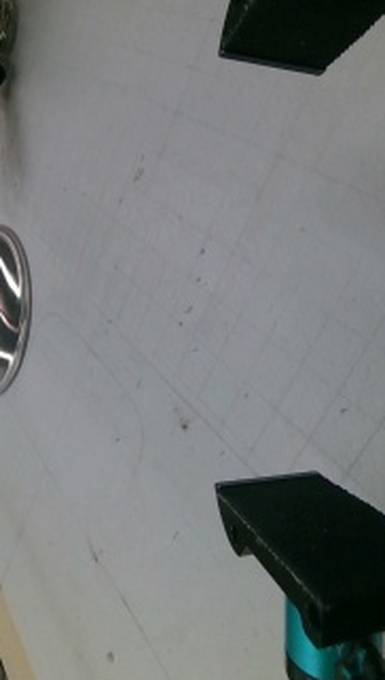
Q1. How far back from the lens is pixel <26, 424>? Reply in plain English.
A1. The depth is 14.2 inches.

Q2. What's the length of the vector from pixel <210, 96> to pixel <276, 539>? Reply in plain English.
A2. They're about 8.9 inches apart.

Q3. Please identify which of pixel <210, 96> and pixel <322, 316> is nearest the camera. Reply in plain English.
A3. Pixel <322, 316> is nearer the lens.

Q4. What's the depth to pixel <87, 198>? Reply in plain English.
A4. Close to 12.2 inches.

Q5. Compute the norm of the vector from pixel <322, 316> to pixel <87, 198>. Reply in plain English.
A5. Approximately 7.7 inches.

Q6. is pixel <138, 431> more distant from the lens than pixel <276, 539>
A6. yes

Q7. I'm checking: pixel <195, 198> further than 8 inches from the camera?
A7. yes

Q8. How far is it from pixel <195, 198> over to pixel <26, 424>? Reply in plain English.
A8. Approximately 8.9 inches.

